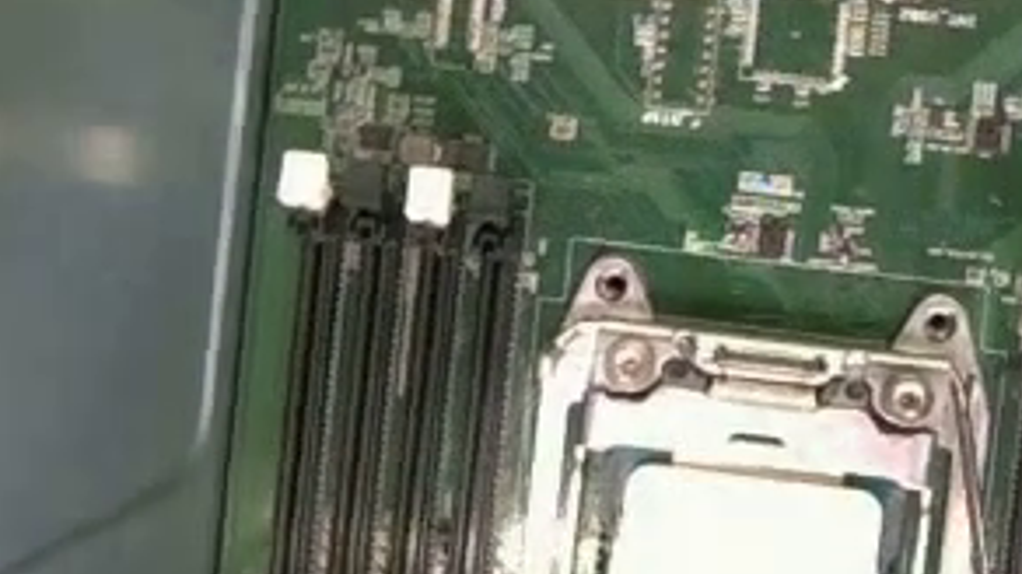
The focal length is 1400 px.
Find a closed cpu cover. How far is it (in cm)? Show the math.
Position in the image: (754, 372)
Opposite edges: (520, 559), (985, 536)
Size in pixels = sqrt((985 - 520)**2 + (559 - 536)**2) = 466 px
Physical size ~ 7.9 cm
Distance = focal length * physical size / size in pixels = 1400 * 7.9 / 466 = 23.7 cm
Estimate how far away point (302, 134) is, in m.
0.238
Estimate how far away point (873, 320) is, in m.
0.236
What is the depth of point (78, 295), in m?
0.184
